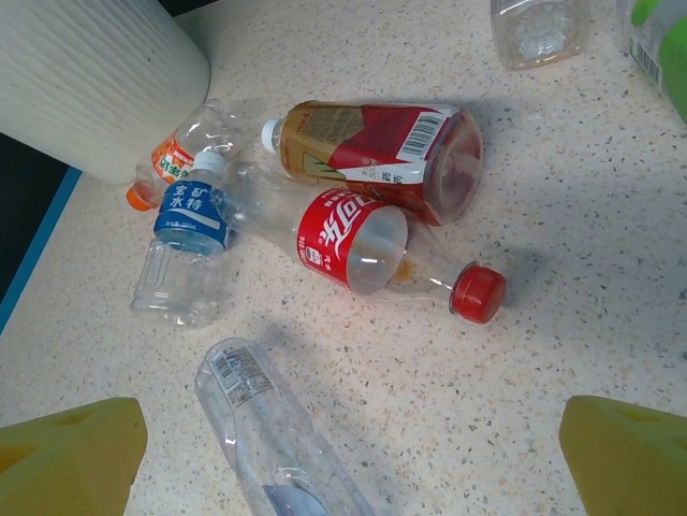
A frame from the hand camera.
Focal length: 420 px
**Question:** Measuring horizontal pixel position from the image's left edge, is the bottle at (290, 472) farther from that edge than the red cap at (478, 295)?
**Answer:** No.

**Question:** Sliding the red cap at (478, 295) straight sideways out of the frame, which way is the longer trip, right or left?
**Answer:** Left.

